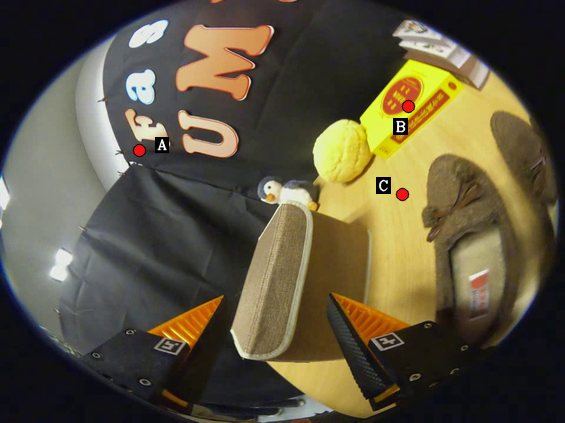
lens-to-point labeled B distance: 23.4 centimetres.
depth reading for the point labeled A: 94.1 centimetres.
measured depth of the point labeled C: 26.3 centimetres.
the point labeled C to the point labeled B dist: 18.8 centimetres.
